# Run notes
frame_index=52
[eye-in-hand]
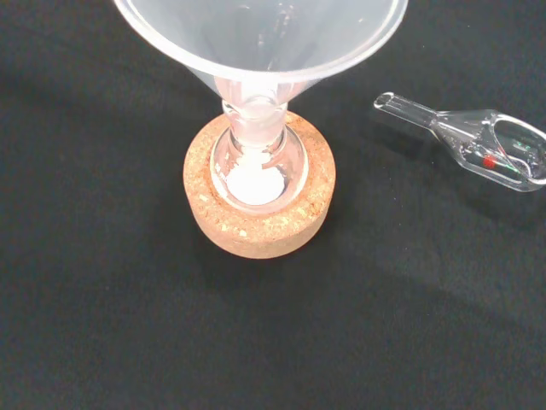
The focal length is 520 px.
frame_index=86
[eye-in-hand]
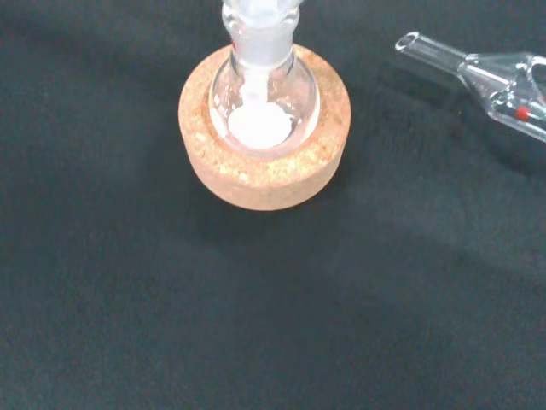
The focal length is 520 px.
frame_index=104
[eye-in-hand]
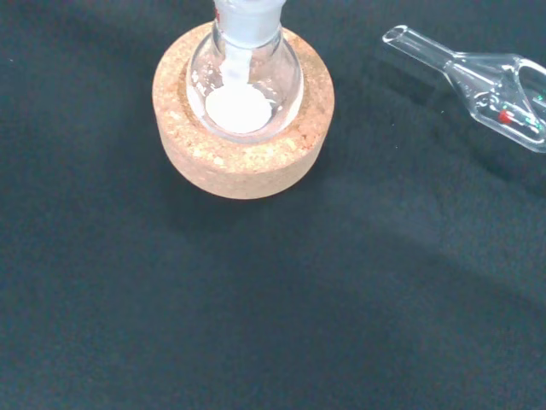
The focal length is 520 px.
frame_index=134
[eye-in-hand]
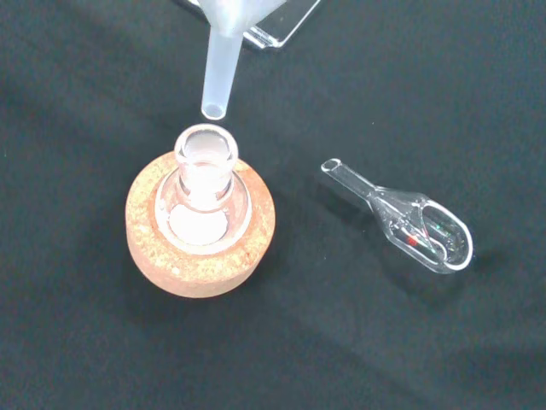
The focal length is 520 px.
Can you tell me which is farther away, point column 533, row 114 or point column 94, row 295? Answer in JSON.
{"answer": "point column 533, row 114"}
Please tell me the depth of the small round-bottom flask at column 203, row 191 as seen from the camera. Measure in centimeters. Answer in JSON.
{"answer_cm": 24.5}
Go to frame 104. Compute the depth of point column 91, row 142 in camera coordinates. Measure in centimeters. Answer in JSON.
{"answer_cm": 24.0}
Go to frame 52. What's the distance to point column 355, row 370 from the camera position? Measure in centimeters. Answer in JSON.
{"answer_cm": 25.9}
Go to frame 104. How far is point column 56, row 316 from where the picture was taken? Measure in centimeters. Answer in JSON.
{"answer_cm": 21.0}
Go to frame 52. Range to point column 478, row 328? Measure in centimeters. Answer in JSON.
{"answer_cm": 27.0}
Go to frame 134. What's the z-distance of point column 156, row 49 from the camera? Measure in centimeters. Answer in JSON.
{"answer_cm": 34.7}
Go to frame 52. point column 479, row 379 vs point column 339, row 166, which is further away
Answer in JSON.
{"answer": "point column 339, row 166"}
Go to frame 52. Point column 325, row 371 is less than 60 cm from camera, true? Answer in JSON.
{"answer": true}
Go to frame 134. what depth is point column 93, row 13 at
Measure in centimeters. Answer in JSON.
{"answer_cm": 34.7}
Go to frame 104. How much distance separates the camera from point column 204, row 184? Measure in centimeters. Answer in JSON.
{"answer_cm": 23.2}
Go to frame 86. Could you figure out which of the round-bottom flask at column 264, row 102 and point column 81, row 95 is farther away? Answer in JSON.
{"answer": "point column 81, row 95"}
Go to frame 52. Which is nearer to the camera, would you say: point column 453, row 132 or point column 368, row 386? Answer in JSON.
{"answer": "point column 368, row 386"}
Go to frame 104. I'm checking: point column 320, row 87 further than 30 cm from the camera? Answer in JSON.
{"answer": false}
